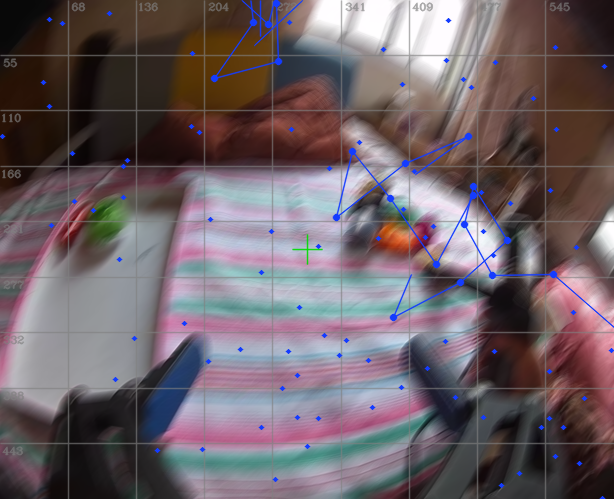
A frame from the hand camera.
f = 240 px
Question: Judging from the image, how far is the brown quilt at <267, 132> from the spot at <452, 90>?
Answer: Approximately 167.9 cm.

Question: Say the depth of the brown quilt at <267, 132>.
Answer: Approximately 41.7 cm.

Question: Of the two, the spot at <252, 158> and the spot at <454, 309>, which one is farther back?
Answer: The spot at <252, 158>.

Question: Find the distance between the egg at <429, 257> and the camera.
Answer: Approximately 32.5 cm.

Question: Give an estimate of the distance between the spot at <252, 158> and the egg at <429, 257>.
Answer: Approximately 35.2 cm.

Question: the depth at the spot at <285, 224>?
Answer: Approximately 32.2 cm.

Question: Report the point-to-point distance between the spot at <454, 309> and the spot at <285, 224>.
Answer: Approximately 26.7 cm.

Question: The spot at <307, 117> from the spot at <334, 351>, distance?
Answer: Approximately 52.3 cm.

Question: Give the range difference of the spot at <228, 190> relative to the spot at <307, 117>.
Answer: Approximately -17.1 cm.

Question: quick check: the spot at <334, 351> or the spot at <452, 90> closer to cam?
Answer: The spot at <334, 351>.

